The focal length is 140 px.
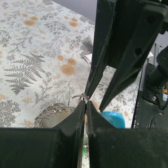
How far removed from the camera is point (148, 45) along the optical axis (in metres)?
0.14

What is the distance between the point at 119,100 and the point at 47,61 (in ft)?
0.82

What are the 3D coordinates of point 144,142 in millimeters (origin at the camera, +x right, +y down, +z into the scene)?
(14, 14, 31)

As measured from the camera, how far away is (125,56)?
147 millimetres

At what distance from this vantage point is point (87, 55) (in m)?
0.48

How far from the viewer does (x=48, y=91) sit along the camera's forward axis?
14.18 inches

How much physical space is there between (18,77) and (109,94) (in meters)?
0.29

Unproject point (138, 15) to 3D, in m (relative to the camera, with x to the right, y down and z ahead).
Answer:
(0.057, -0.071, 0.139)

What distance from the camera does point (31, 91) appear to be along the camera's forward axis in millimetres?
348

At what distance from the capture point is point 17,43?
440 mm

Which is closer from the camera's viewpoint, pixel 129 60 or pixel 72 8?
pixel 129 60

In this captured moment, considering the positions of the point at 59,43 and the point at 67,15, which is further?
the point at 67,15

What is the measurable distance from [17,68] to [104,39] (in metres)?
0.31

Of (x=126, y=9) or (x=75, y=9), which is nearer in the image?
(x=126, y=9)

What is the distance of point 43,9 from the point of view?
0.61 m

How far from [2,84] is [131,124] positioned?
13.83 inches

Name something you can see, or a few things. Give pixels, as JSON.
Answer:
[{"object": "thin metal keyring", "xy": [80, 97]}]

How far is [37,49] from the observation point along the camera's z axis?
1.462ft
